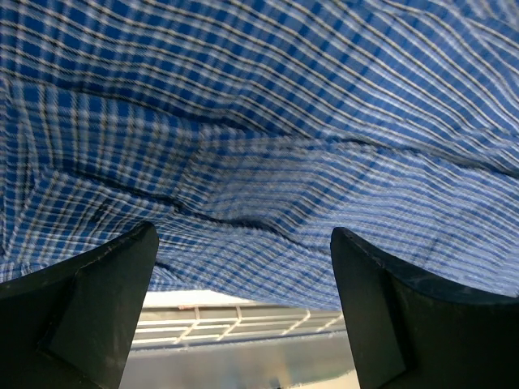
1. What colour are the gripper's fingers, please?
The gripper's fingers are black.
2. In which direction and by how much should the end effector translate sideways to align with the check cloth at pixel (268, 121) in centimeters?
1.1 cm to the right, approximately.
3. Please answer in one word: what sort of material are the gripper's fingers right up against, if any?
Cloth
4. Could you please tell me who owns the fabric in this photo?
I'm sorry, but the photo doesn't show who owns the fabric.
